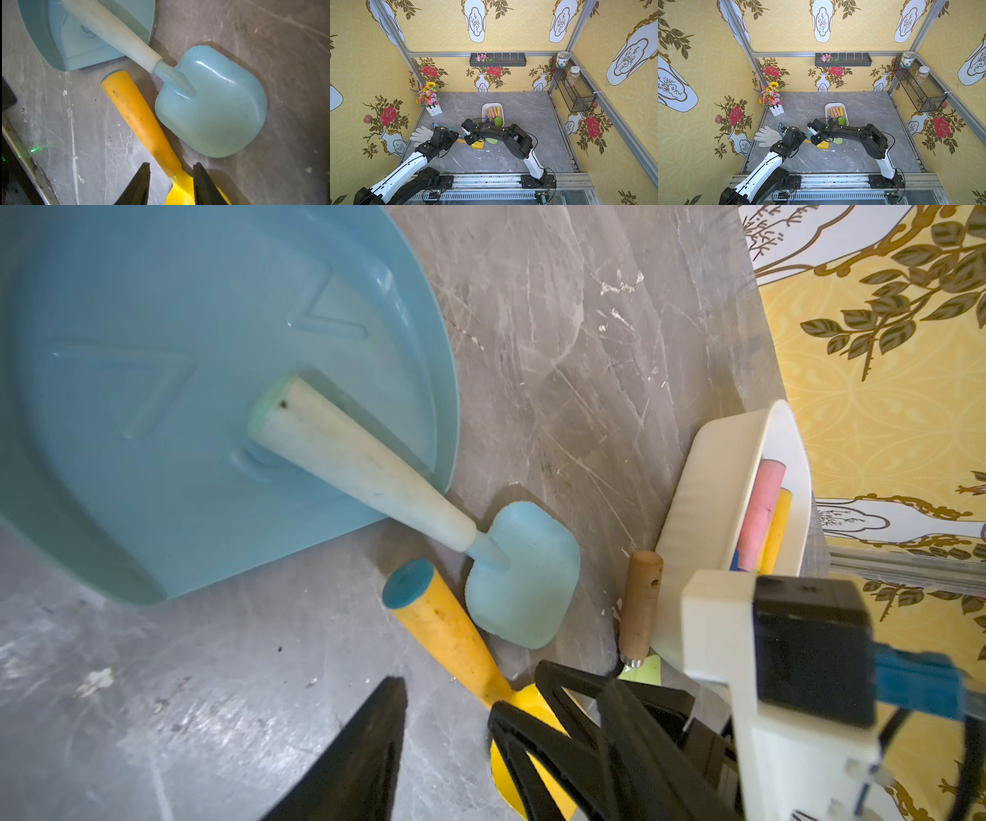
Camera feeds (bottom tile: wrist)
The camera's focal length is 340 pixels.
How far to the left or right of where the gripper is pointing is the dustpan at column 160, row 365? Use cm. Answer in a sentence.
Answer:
Relative to the jaws, the side-to-side position of the dustpan at column 160, row 365 is 10.8 centimeters left.
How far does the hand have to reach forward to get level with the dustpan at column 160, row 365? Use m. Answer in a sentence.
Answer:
Projected onto the approach axis, the distance from the fingertips to the dustpan at column 160, row 365 comes to 0.055 meters.
